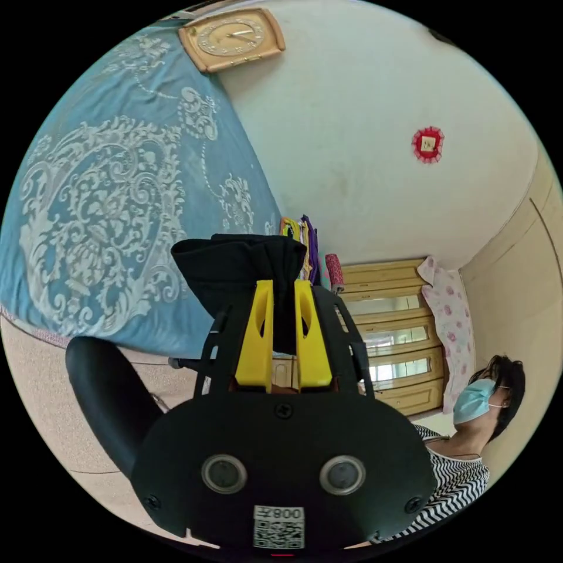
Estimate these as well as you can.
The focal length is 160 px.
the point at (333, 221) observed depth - 1.4m
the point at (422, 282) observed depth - 1.7m
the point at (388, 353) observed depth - 1.6m
